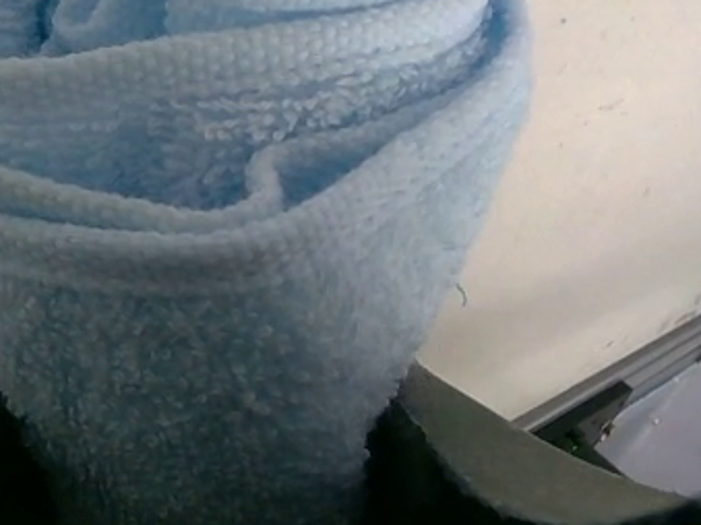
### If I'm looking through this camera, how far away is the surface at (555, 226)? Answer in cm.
34.7 centimeters.

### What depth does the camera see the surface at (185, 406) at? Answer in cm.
8.2 centimeters.

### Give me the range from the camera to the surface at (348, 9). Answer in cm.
8.1 centimeters.

